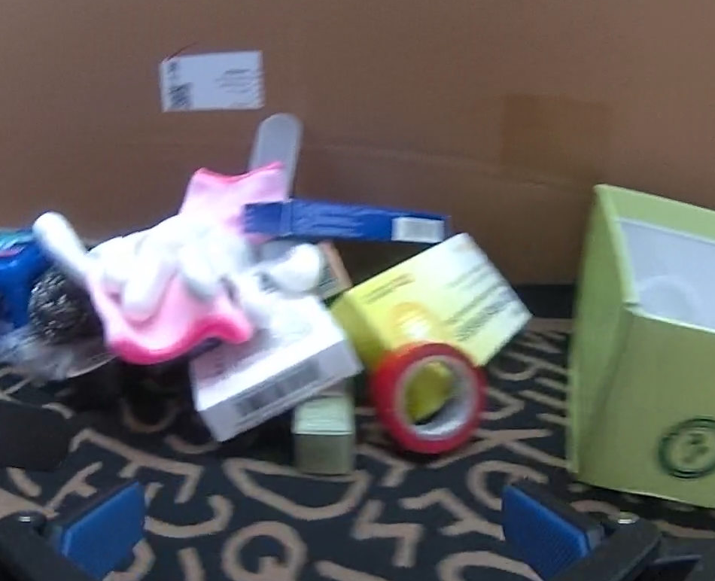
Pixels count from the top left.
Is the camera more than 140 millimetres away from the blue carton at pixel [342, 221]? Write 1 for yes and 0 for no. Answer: 1
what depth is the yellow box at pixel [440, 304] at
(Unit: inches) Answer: 11
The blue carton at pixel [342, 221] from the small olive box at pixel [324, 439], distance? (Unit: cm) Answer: 13
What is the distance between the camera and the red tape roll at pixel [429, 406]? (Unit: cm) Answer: 24
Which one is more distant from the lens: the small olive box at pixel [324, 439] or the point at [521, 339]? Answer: point at [521, 339]
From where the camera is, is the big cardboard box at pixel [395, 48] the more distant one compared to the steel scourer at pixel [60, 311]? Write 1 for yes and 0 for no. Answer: 1
